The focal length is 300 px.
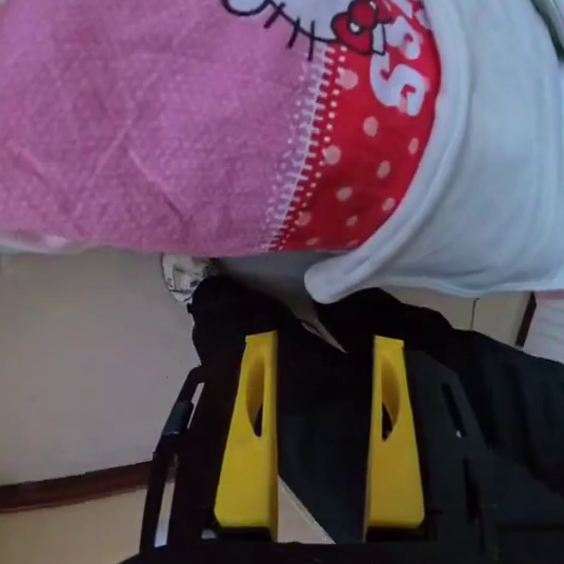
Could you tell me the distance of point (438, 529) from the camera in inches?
1.73

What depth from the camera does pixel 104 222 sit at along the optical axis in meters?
0.133

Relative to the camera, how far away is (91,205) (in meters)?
0.122

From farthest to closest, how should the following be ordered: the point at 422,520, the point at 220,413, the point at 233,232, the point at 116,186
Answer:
the point at 233,232, the point at 116,186, the point at 220,413, the point at 422,520

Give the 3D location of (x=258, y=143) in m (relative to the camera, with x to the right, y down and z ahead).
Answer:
(-0.012, -0.064, 0.133)

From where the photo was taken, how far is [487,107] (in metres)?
0.171

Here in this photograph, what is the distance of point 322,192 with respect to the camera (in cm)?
16.6

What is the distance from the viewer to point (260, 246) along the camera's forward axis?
0.616 ft

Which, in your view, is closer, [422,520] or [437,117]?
[422,520]

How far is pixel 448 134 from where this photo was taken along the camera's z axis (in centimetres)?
16.3

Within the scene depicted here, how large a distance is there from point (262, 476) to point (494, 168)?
0.266m

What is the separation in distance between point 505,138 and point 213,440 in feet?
0.933

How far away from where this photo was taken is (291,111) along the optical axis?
130 mm

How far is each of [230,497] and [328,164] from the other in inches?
6.01

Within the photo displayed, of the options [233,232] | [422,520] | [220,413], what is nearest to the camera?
[422,520]

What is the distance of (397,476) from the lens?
0.059 m

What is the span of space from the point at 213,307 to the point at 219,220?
444 millimetres

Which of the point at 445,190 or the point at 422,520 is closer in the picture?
the point at 422,520

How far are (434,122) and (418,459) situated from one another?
19.0cm

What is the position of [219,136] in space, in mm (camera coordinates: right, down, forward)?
(-28, -64, 123)

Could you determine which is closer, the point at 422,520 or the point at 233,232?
the point at 422,520

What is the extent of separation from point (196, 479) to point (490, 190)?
0.279 metres

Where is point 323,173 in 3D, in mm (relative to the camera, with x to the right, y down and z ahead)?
(21, -59, 156)
